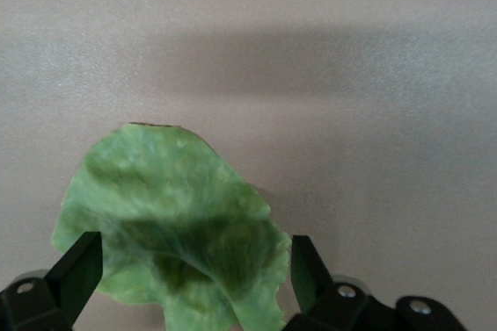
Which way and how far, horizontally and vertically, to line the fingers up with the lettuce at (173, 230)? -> Left 10 mm, then up 14 mm
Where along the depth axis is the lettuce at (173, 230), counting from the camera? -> 157 mm
